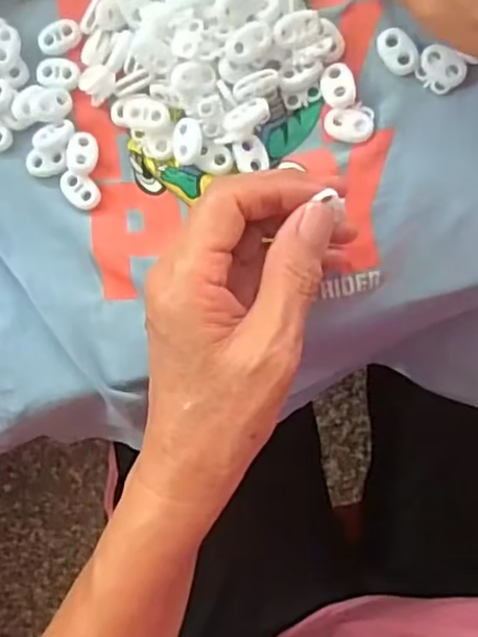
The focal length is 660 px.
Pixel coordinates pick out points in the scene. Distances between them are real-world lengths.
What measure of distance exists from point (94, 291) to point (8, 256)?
0.047 metres

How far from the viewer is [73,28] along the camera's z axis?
322mm

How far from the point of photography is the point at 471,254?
32.1cm

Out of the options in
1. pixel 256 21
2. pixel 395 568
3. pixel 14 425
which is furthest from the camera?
pixel 395 568

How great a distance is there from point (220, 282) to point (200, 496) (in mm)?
85

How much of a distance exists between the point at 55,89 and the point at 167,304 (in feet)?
0.477

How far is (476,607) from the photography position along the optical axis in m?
0.398

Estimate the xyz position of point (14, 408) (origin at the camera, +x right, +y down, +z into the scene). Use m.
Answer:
(-0.117, 0.046, 0.334)

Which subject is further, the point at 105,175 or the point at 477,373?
the point at 477,373

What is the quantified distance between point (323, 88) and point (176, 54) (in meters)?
0.071

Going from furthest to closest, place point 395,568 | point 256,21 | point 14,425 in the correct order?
point 395,568 > point 14,425 > point 256,21

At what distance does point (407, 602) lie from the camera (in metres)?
0.413

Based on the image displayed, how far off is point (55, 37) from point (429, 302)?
22.5cm

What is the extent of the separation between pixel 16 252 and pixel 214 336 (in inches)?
5.28

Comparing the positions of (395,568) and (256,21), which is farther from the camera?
(395,568)

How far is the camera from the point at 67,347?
326 millimetres

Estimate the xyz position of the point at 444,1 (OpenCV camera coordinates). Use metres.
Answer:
(0.078, -0.122, 0.261)

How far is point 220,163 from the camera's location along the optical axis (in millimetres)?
321

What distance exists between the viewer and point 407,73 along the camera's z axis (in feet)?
1.049

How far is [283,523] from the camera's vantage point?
417 millimetres

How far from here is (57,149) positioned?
322 millimetres

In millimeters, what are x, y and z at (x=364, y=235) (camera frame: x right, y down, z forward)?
(58, -40, 321)

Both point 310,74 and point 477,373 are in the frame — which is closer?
point 310,74
